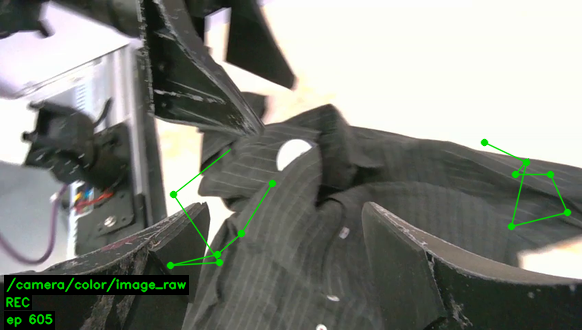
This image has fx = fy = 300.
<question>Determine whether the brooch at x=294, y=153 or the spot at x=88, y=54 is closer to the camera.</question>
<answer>brooch at x=294, y=153</answer>
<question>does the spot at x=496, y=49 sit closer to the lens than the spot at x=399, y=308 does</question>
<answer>No</answer>
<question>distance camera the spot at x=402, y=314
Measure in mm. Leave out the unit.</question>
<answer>97</answer>
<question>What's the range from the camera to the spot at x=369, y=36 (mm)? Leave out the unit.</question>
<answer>496</answer>
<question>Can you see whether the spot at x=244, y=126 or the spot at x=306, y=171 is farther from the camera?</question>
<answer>spot at x=306, y=171</answer>
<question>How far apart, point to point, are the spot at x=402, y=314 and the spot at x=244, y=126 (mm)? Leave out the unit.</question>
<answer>161</answer>
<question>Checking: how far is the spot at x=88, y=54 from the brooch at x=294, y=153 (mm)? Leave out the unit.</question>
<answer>594</answer>
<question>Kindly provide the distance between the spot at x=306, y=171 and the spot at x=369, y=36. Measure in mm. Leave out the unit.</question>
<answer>337</answer>
